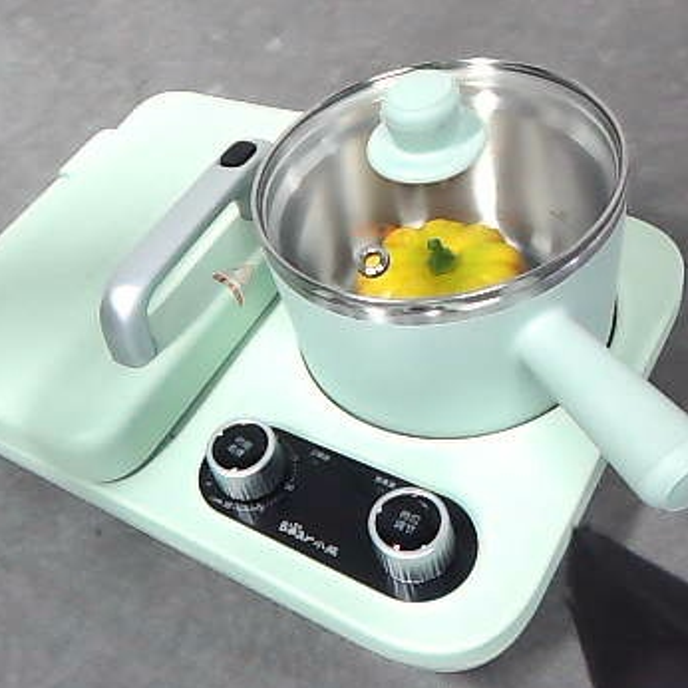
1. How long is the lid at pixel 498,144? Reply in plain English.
It comes to about 0.155 m.
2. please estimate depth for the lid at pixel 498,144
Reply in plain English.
Around 0.402 m.
